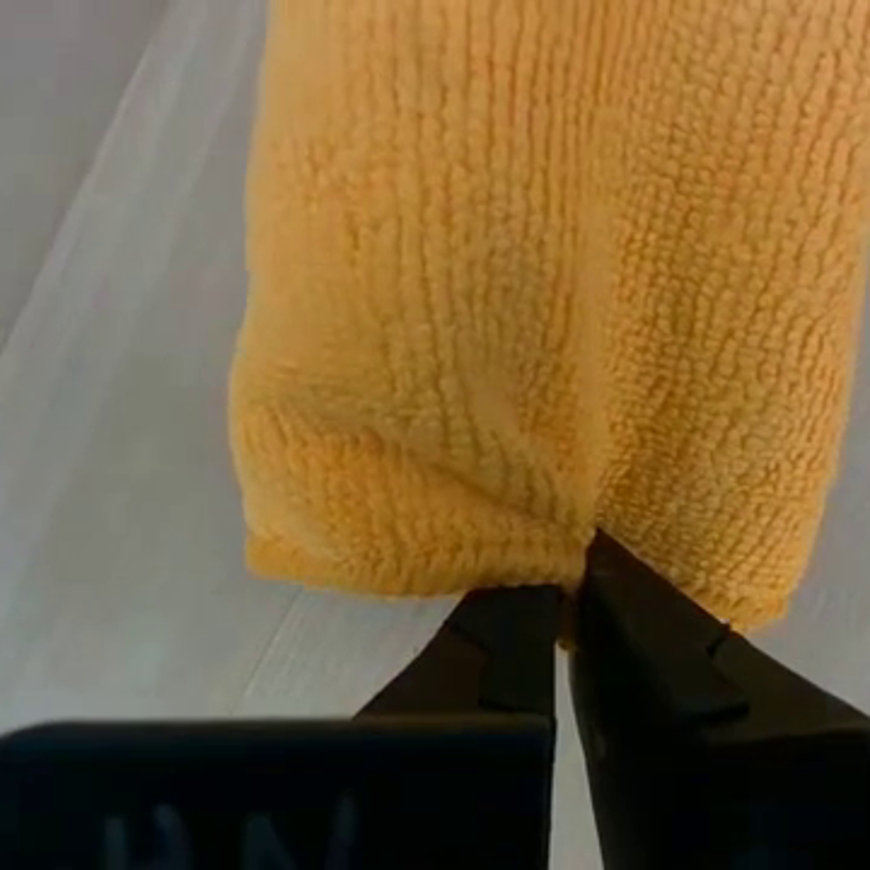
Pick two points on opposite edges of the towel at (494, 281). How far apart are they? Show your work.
True size ≈ 7.3 cm
Edge pixels: (250, 259), (856, 316)
Size in pixels = √((856 − 250)² + (316 − 259)²) = 609 px
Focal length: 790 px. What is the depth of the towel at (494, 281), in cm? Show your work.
Distance from the camera = focal length × true size / size in pixels = 790 × 7.3 / 609 = 9.5 cm
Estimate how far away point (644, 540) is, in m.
0.101
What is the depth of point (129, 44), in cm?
8.5
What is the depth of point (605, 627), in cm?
8.0
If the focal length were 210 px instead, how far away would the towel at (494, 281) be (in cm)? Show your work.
Distance from the camera = focal length × true size / size in pixels = 210 × 7.3 / 609 = 2.5 cm
